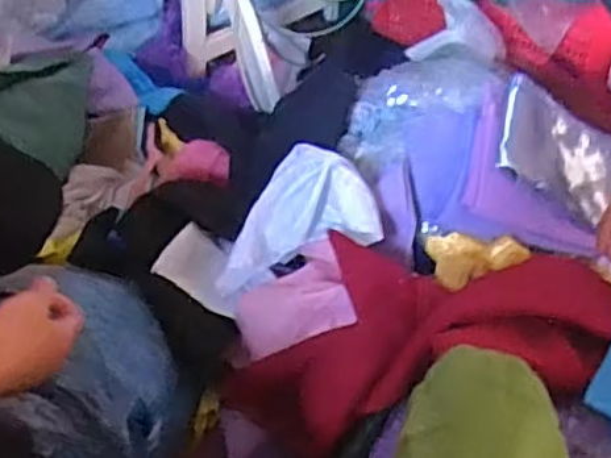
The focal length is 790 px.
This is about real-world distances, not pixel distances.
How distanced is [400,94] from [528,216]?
28.0cm

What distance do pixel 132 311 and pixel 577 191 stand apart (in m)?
0.614

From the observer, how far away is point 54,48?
1.420 metres

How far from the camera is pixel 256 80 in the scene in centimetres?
124.1

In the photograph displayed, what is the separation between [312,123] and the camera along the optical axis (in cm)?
117.1

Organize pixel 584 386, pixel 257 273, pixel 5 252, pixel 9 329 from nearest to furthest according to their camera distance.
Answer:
pixel 9 329 → pixel 584 386 → pixel 257 273 → pixel 5 252

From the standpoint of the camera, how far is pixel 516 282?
977 millimetres

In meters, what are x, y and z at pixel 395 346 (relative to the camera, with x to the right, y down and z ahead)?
(0.102, 0.133, 0.892)

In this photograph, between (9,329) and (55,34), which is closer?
(9,329)

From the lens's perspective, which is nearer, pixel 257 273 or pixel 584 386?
pixel 584 386

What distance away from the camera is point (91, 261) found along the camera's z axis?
1.057 metres

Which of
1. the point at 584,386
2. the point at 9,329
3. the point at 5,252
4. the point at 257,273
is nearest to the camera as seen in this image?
the point at 9,329

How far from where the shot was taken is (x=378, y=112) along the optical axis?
118.9 centimetres

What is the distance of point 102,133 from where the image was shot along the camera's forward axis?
4.177 ft

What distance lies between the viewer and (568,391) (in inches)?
32.31

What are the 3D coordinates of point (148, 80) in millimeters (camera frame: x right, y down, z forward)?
(-268, -252, 1336)

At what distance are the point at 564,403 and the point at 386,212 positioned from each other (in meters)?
0.360

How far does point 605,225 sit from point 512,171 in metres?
0.139

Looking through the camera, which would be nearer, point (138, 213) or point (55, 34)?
point (138, 213)

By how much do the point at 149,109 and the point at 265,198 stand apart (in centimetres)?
32.6

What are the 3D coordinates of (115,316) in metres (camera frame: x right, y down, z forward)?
(-0.222, 0.102, 0.915)

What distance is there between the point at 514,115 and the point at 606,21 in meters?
0.379

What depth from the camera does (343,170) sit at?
3.329ft
